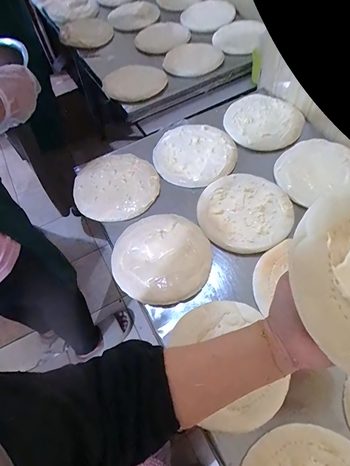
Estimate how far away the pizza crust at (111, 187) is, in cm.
72.8
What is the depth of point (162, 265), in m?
0.611
